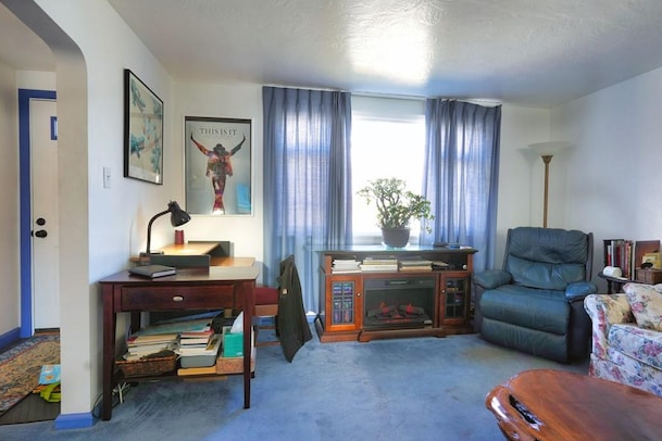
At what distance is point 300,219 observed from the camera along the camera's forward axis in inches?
124

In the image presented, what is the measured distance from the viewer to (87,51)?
162cm

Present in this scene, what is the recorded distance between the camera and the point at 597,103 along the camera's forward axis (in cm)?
307

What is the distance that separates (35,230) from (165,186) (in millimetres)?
1149

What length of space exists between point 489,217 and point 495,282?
95cm

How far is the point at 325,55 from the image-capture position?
242 centimetres

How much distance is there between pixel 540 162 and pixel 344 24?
9.74ft

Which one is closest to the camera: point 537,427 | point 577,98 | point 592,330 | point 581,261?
point 537,427

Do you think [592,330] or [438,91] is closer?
[592,330]

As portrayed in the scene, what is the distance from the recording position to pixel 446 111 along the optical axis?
3318 millimetres

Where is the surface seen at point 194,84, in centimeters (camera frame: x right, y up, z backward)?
(-134, 134, -305)

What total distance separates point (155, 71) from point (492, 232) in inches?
143

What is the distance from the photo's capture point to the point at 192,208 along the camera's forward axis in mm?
3099

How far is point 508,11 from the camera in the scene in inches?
71.2

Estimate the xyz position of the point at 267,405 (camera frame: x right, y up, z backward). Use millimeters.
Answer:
(-366, -1079, -1831)

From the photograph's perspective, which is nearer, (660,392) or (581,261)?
(660,392)

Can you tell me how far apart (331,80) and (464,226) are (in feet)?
6.82

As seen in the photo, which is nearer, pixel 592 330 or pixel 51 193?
pixel 592 330

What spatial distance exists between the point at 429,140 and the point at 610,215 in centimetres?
186

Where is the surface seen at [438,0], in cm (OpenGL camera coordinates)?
(61, 124, -172)

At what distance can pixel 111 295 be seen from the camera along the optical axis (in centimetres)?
164

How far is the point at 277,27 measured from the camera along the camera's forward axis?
6.69ft

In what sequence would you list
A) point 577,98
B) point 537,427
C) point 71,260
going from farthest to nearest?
point 577,98
point 71,260
point 537,427
